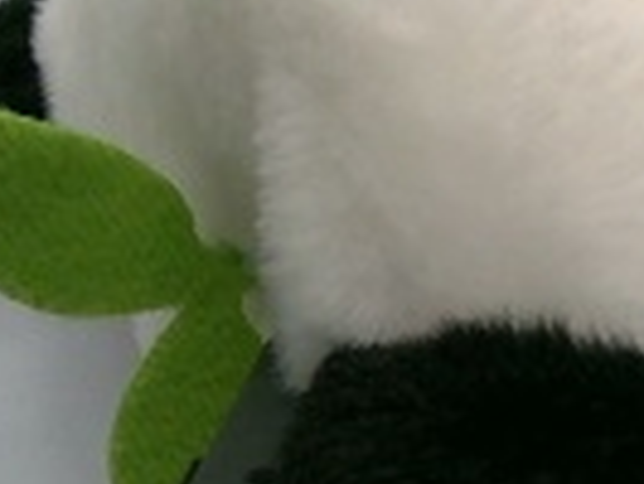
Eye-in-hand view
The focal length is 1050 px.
lens-to-pixel column 2, row 467 distance: 14.9 cm
lens-to-pixel column 443, row 31 distance: 9.3 cm
lens-to-pixel column 447, row 79 distance: 9.3 cm
